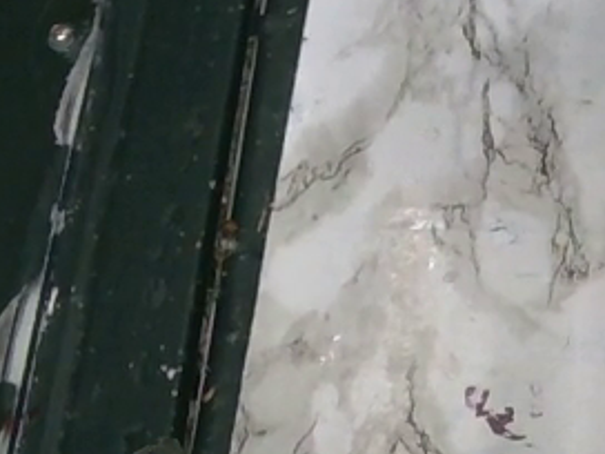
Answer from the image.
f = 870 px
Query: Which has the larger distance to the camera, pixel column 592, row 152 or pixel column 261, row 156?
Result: pixel column 261, row 156
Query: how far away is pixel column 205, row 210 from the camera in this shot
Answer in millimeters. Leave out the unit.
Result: 348
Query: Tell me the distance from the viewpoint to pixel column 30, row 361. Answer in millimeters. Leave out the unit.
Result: 343
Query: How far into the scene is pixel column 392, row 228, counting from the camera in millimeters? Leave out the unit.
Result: 318
